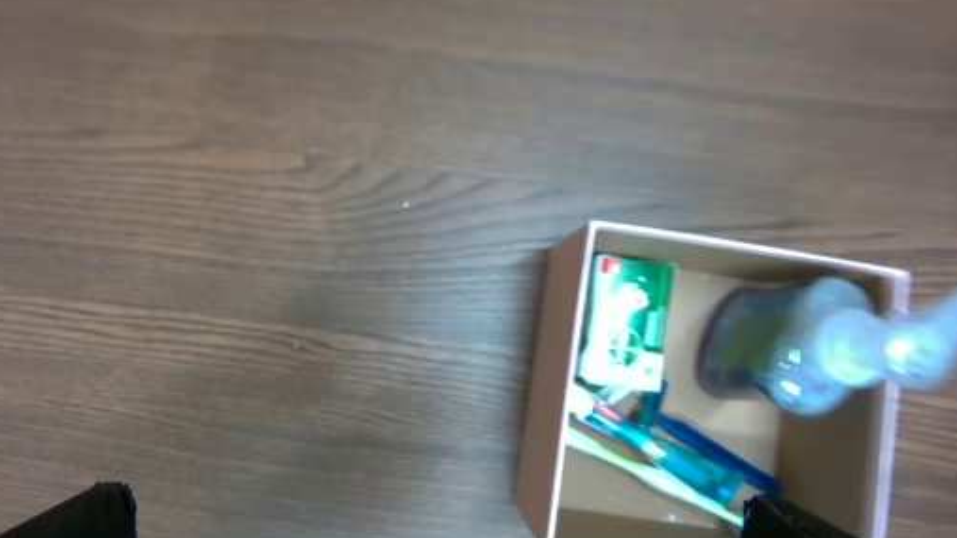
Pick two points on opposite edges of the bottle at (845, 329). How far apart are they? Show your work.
Actual span ~ 6.3 cm
Opposite edges: (845, 282), (845, 397)
Span in pixels = 397 - 282 = 115 px
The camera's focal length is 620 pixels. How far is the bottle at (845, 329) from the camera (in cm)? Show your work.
Distance = focal length * actual span / span in pixels = 620 * 6.3 / 115 = 34.0 cm
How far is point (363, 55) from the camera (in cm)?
44.3
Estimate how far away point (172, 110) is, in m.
0.434
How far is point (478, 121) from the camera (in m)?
0.444
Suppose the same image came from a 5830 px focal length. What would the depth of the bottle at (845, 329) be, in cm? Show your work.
Distance = focal length * actual span / span in pixels = 5830 * 6.3 / 115 = 319.4 cm
